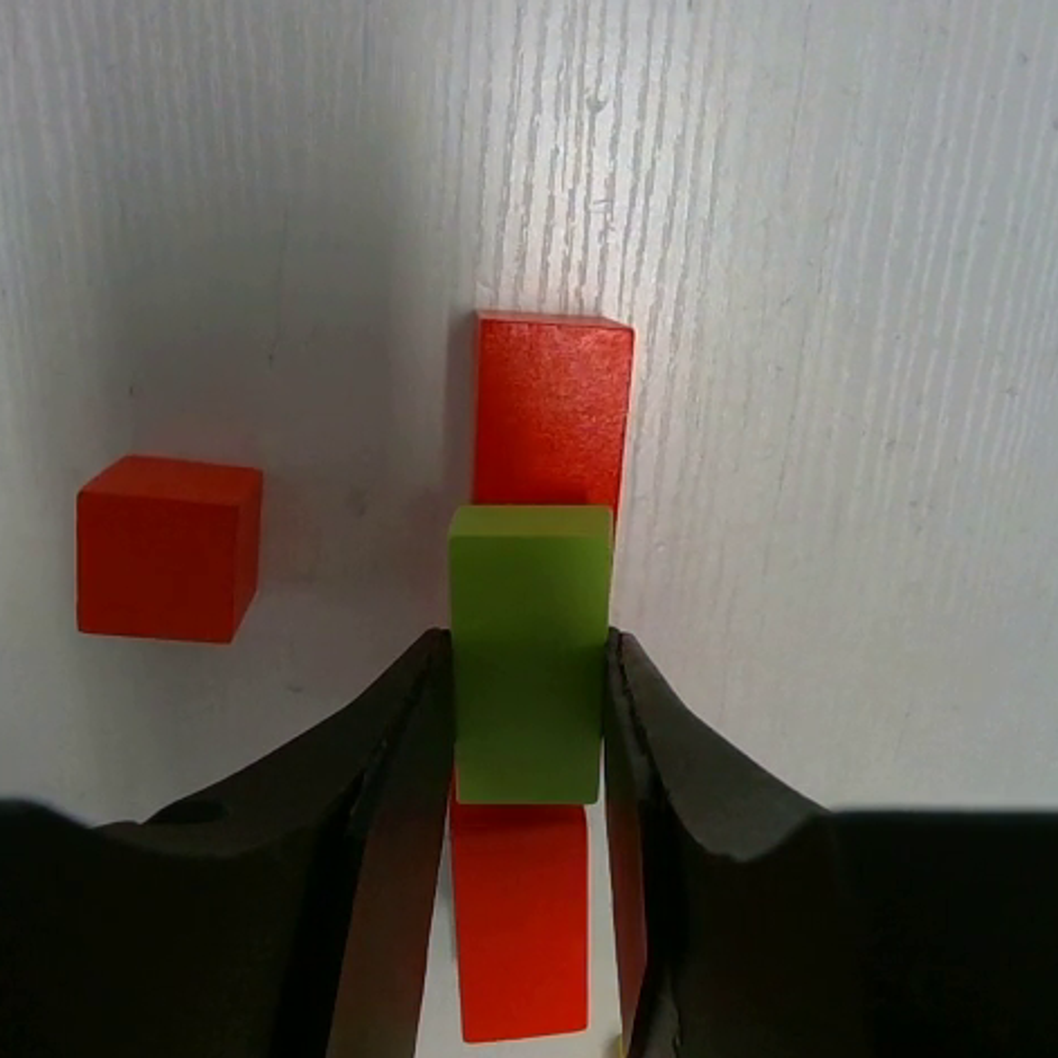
Suppose the frame gets spun around a half turn. Would the red bar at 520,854 then be to the left or right of the red block at 167,529?
left
If this photo were flipped horizontally, left to right, would the red block at 167,529 be on the left or right side of the red bar?
right
Scanning the photo bottom row first and moving up, which gets encountered earlier, the green block at 531,567 or the red bar?
the red bar
